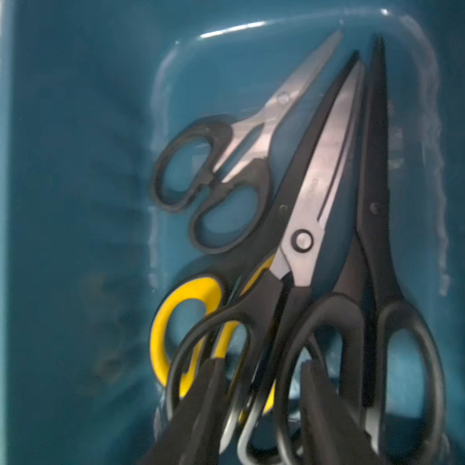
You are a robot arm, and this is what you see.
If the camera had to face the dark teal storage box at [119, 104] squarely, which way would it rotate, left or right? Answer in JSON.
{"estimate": "left"}

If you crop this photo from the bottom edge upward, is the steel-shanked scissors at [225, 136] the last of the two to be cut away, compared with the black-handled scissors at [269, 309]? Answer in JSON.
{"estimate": "yes"}

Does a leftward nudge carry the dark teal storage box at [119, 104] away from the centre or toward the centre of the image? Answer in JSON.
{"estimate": "away from the centre"}

